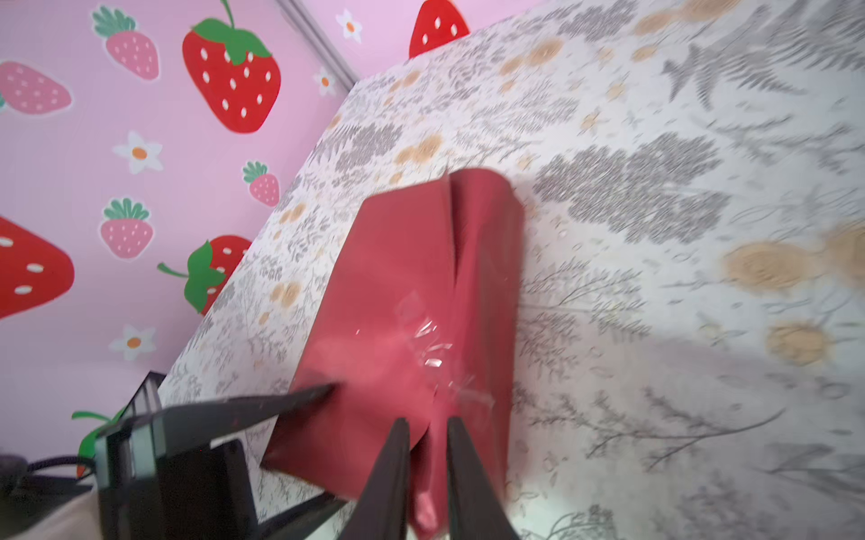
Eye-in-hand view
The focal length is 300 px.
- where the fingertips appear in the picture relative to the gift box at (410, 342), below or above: below
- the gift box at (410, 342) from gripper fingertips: 7.2 cm
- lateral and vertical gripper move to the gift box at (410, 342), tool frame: 0.8 cm to the left; 2.3 cm down
